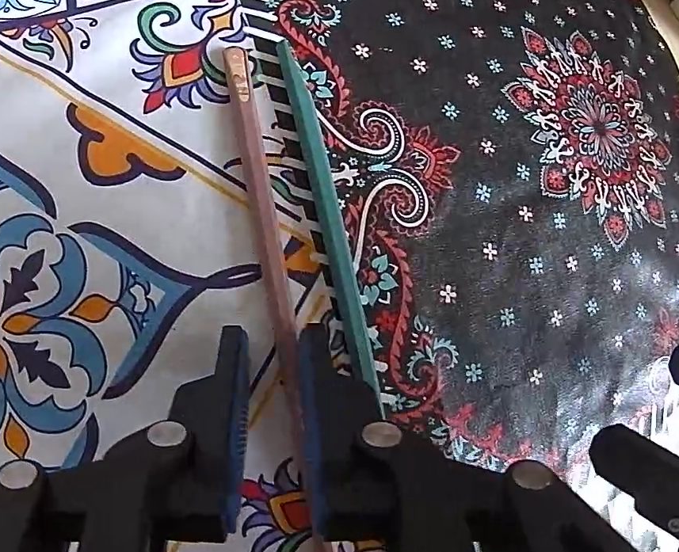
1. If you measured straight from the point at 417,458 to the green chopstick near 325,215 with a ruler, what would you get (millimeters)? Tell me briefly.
About 79 millimeters.
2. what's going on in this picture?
a black gripper is reaching toward two thin sticks, one pink and one green, lying on white and black patterned fabric.
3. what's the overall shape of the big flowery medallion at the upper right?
round
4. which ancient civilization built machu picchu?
the inca
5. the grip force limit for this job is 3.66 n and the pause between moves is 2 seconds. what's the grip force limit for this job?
the grip force limit is 3.66 n.
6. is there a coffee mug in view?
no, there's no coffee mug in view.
